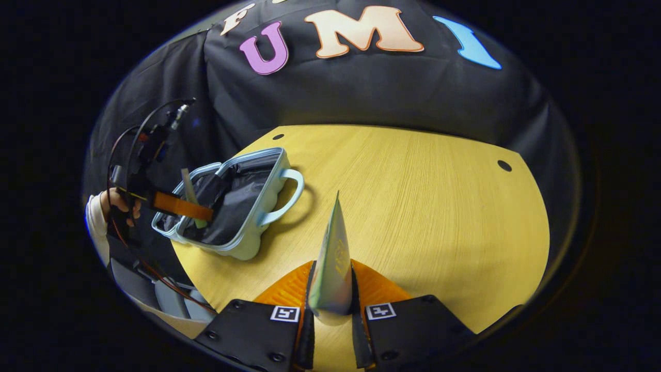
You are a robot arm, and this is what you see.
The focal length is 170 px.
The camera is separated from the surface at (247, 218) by 257mm.
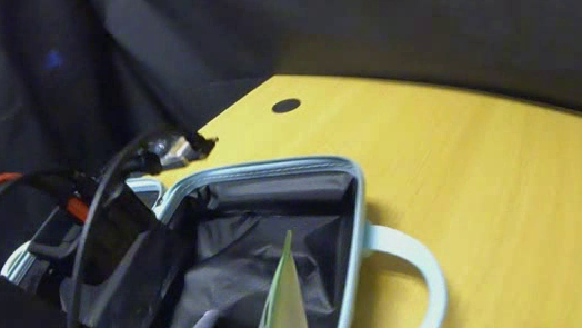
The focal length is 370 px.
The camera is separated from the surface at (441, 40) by 495mm.
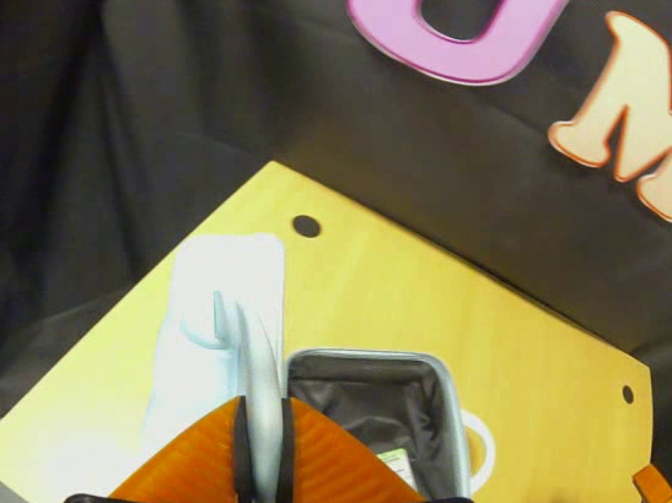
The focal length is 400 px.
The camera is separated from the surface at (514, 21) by 396mm.
